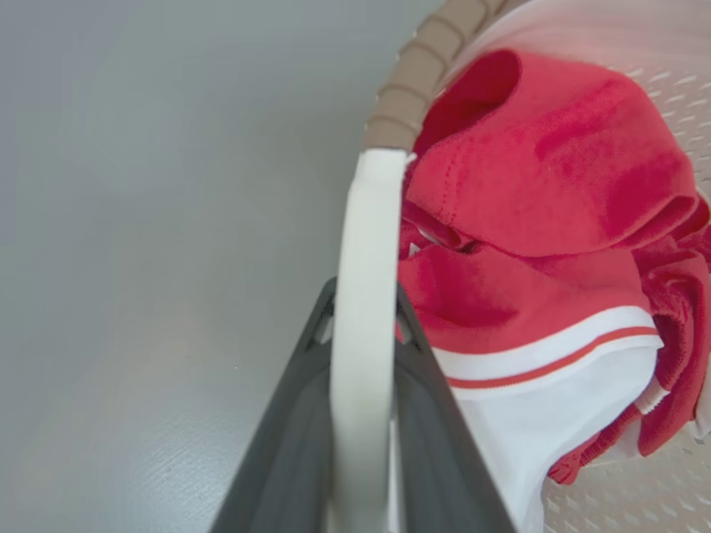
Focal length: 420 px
Query: Range to the surface at x=150, y=21?
A. 125 mm
B. 211 mm
Result: B. 211 mm
Query: Distance of the surface at x=53, y=153 from the lens?
A. 204 mm
B. 110 mm
Result: A. 204 mm
Query: Find the distance between the surface at x=39, y=140 and the surface at x=289, y=57.
A. 216 mm
B. 133 mm
Result: B. 133 mm
Query: Which is nearer in depth, the surface at x=243, y=17 or the surface at x=591, y=230?
A. the surface at x=591, y=230
B. the surface at x=243, y=17
Result: A. the surface at x=591, y=230
Query: distance from the surface at x=591, y=230 to the surface at x=243, y=17?
A. 359 mm
B. 199 mm
Result: B. 199 mm
